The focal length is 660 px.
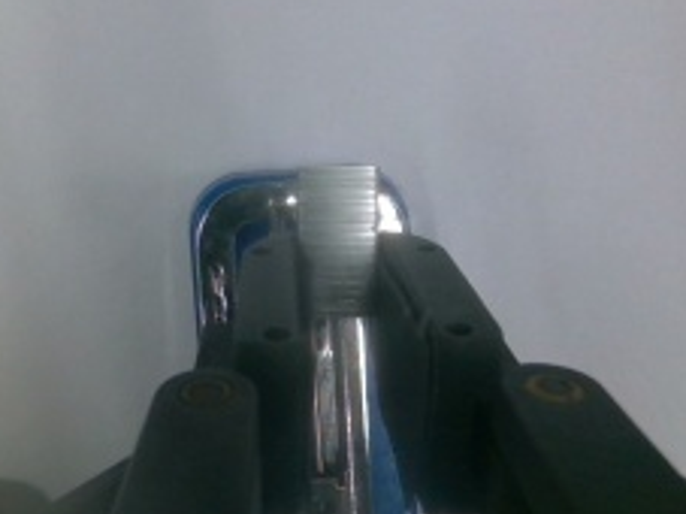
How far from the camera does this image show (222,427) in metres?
0.06

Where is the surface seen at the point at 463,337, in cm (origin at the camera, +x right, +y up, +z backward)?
(1.4, -0.9, -7.7)

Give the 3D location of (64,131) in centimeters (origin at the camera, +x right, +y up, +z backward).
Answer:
(-7.6, 3.4, -17.1)

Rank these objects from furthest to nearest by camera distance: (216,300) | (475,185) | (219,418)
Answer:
(475,185) → (216,300) → (219,418)

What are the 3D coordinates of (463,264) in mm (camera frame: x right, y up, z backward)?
(32, -2, -183)

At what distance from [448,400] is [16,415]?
14.3 centimetres

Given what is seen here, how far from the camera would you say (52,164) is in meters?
0.17

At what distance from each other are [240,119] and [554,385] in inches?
4.93

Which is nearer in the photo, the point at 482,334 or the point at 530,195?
the point at 482,334

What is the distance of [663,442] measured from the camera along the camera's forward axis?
191mm

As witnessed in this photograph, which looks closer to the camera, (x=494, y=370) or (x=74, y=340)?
(x=494, y=370)

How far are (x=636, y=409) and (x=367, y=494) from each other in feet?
0.28

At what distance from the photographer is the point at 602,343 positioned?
188mm

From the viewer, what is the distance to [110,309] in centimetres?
17.5

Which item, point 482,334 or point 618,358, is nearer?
point 482,334

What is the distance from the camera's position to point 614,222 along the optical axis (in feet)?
0.61

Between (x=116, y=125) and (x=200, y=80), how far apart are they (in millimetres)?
26

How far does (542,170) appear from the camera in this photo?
18.4cm

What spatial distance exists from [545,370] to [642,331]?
12.8 centimetres

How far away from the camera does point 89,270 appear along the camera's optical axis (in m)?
0.17

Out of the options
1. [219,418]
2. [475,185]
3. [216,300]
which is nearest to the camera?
[219,418]

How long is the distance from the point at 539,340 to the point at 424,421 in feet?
0.38

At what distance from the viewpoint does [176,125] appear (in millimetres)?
174
